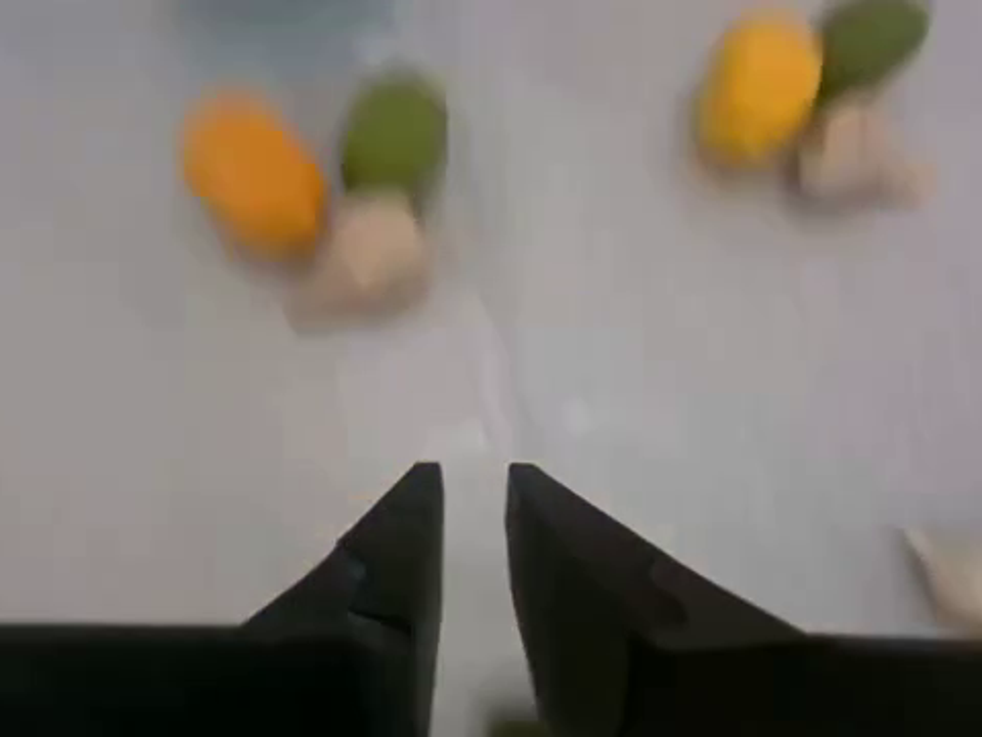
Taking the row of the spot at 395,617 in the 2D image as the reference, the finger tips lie above it.
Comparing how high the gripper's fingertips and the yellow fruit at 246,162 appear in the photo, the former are lower.
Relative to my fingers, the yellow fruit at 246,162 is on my left.
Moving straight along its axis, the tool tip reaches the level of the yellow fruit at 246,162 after 17.0 centimetres.
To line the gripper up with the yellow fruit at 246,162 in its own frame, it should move 7.6 centimetres to the left and 4.1 centimetres up.
